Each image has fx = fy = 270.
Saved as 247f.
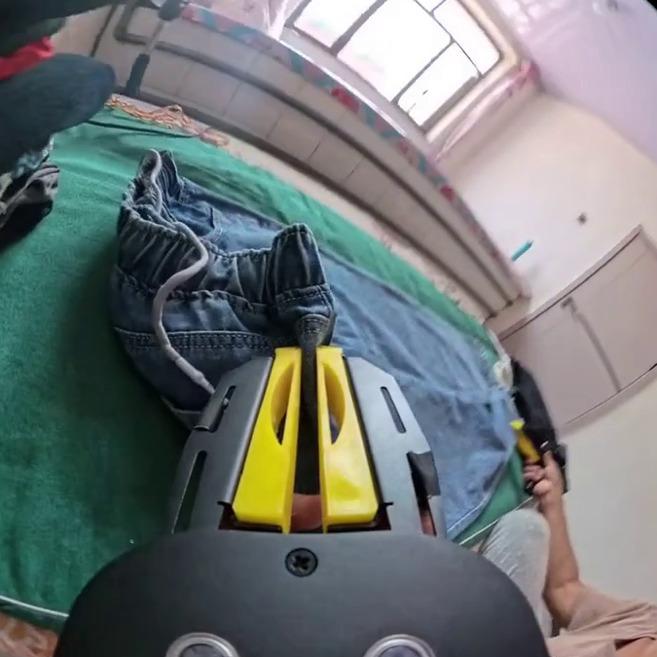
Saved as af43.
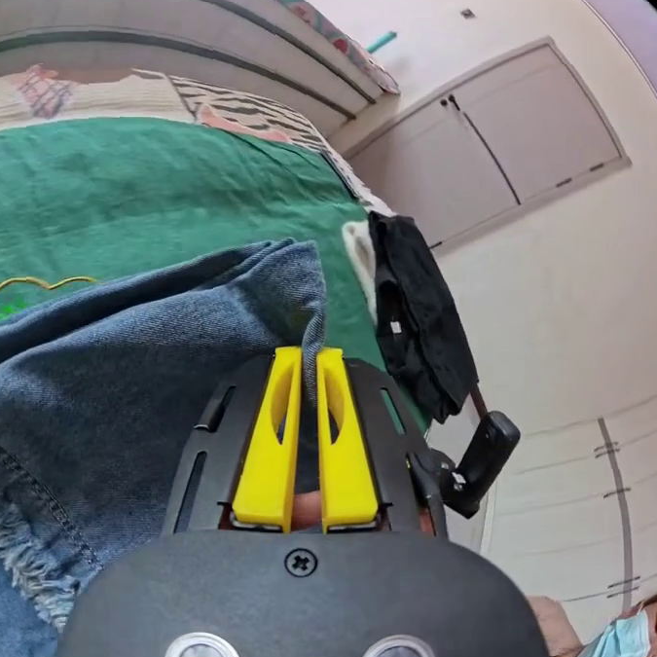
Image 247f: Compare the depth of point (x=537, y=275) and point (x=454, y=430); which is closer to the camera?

Point (x=454, y=430)

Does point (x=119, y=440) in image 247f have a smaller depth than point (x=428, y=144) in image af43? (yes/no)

Yes

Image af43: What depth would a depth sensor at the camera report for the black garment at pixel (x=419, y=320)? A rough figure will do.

58 cm

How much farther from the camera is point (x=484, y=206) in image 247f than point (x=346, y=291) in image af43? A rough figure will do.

238 cm

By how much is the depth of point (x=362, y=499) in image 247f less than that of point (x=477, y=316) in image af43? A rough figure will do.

218 cm

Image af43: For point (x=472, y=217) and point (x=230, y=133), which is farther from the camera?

Point (x=472, y=217)

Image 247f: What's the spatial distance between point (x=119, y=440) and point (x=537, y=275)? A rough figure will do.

325 cm

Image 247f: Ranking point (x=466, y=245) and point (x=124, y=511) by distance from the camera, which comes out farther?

Point (x=466, y=245)

